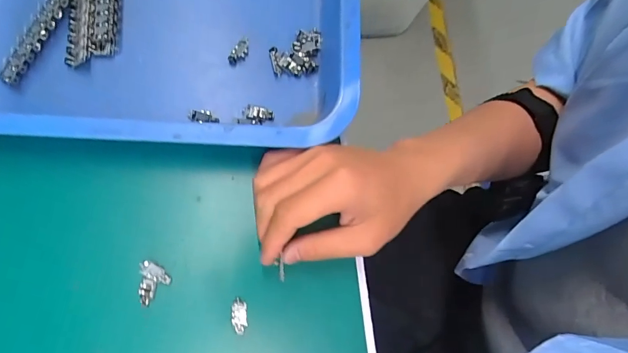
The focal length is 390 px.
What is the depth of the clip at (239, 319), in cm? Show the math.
Edge pixels: (238, 298), (240, 335)
Actual span ≈ 2.9 cm
Span in the image = sqrt((240 - 238)^2 + (335 - 298)^2) = 37 px
Distance from the camera = focal length * actual span / span in the image = 390 * 2.9 / 37 = 30.6 cm
